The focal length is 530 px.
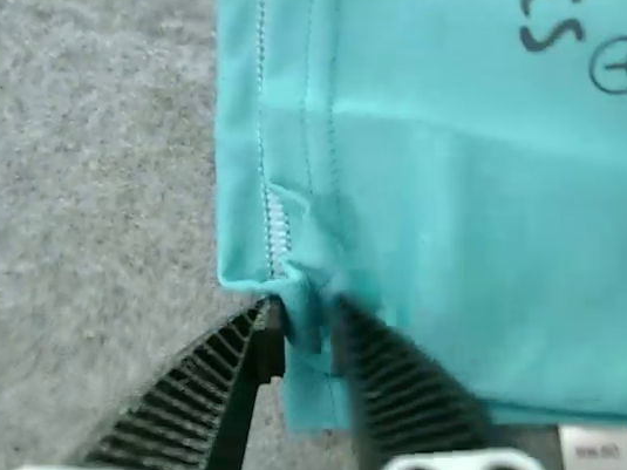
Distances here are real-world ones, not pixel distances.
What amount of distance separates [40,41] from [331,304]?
0.389ft

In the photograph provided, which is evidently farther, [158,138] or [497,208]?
[158,138]

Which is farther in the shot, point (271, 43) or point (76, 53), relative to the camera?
point (76, 53)

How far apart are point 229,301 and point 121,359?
37 mm

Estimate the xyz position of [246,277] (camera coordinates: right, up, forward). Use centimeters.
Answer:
(-1.7, -1.1, 13.6)

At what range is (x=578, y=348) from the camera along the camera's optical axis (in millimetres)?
123

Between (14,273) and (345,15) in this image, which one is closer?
(345,15)

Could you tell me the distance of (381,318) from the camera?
0.432ft

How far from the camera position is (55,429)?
15.5cm

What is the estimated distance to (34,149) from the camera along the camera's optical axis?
0.524 feet

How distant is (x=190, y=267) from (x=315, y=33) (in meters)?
0.070

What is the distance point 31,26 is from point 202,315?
10.3 cm

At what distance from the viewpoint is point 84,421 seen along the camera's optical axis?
153 millimetres

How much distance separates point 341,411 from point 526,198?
0.219ft

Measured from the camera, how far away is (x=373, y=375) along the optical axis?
9.8cm

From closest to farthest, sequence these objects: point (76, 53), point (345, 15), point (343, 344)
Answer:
point (343, 344)
point (345, 15)
point (76, 53)

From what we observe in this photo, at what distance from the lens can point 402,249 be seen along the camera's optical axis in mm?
131

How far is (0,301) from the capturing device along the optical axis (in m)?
0.162

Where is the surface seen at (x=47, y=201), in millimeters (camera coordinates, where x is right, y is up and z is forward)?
(-79, 10, 158)

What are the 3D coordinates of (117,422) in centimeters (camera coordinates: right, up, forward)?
(-3.2, -3.1, 8.7)

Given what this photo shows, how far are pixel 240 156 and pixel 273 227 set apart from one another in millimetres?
21

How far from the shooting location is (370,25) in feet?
0.429

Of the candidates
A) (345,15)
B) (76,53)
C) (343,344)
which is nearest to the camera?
(343,344)
